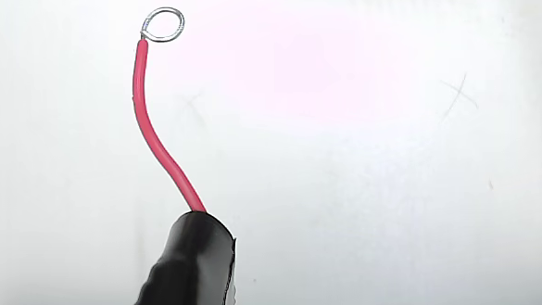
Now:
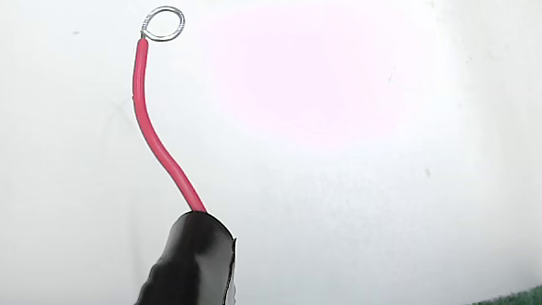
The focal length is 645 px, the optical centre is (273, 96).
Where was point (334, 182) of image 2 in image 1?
[399, 191]
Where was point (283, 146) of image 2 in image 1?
[350, 152]
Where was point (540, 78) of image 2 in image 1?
out of view
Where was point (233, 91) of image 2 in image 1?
[303, 93]
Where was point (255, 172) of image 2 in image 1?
[321, 177]
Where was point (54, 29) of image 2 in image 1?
[122, 17]
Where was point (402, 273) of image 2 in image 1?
[458, 285]
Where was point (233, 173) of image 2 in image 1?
[299, 176]
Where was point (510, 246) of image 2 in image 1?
out of view
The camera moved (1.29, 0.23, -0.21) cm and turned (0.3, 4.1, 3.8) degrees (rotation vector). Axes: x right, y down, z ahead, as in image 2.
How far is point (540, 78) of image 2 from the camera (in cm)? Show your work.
Match in image 1: out of view, so can't triangulate
Depth by eye: about 35.9 cm
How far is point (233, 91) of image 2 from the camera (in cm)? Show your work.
Match in image 1: (303, 93)
Lens distortion: small
Without the rotation = (303, 93) rotated by (-0.3, -4.1, -3.8) degrees = (257, 96)
Disparity in x = 257 - 233 = 24 px
Pixels from centre = 257 - 273 = -16 px
Depth = (focal length * move right - pixels from centre * move ahead) / disparity = (645 * 1.29 - (-16) * (-0.21)) / 24 = (832.05 - 3.36) / 24 = 828.69 / 24 = 34.5 cm
